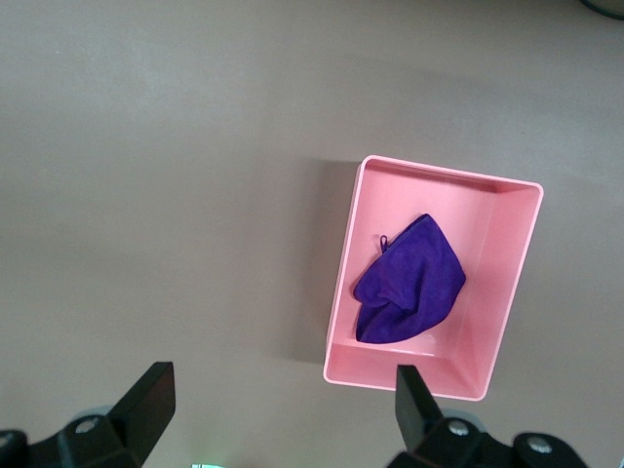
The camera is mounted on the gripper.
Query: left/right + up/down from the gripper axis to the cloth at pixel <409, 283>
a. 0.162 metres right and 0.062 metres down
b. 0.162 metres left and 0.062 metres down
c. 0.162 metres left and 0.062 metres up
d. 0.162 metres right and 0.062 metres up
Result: a. 0.162 metres right and 0.062 metres down
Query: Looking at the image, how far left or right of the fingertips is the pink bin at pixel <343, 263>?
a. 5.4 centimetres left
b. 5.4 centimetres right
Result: b. 5.4 centimetres right
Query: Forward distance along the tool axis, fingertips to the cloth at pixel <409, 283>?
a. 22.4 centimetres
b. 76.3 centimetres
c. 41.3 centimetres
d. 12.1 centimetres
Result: c. 41.3 centimetres
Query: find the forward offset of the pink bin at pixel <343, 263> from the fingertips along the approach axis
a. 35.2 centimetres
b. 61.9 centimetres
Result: a. 35.2 centimetres
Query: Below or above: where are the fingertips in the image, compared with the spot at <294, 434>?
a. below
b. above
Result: b. above
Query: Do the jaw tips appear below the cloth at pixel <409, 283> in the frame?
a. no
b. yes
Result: b. yes
